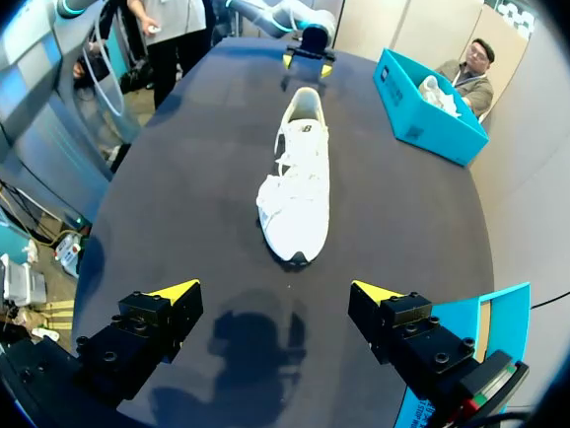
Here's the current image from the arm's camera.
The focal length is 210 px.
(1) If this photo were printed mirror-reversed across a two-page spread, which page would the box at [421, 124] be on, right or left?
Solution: Left.
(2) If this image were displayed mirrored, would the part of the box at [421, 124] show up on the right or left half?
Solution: Left.
